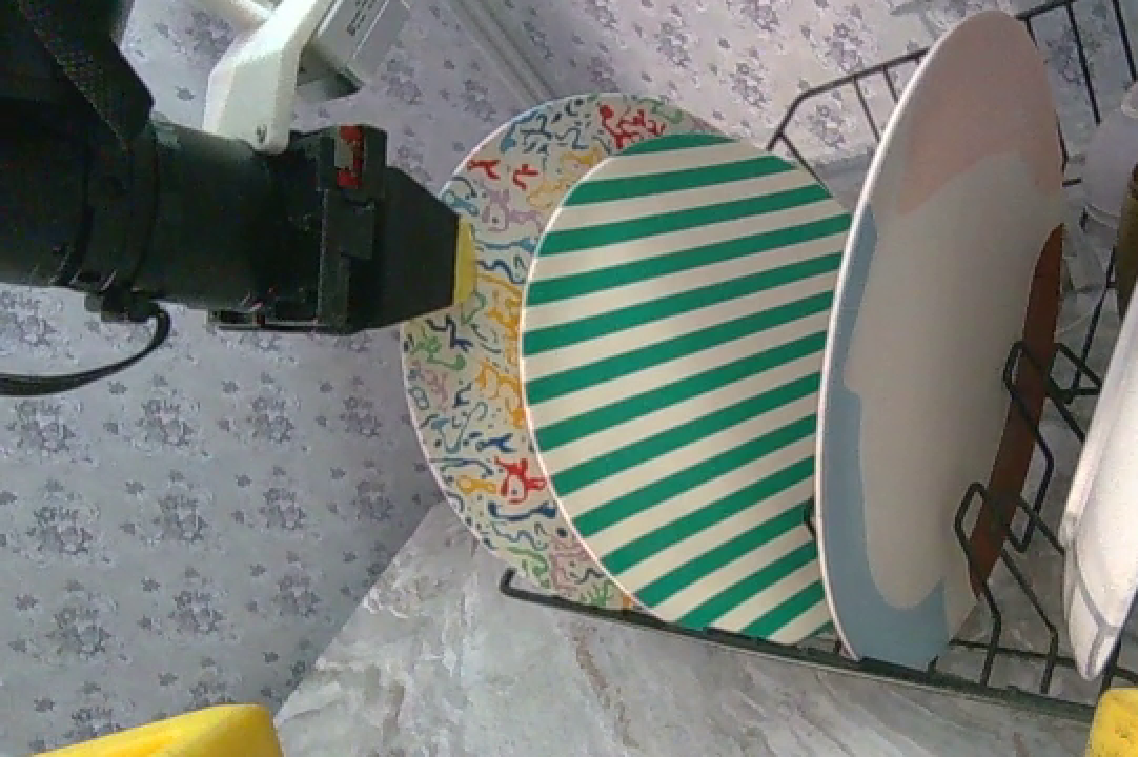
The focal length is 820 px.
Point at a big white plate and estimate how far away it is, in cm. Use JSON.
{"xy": [937, 341], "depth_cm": 29.5}
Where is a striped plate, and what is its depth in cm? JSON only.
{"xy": [674, 383], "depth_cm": 37.6}
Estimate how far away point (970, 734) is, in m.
0.360
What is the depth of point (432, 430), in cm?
34.9
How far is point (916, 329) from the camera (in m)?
0.277
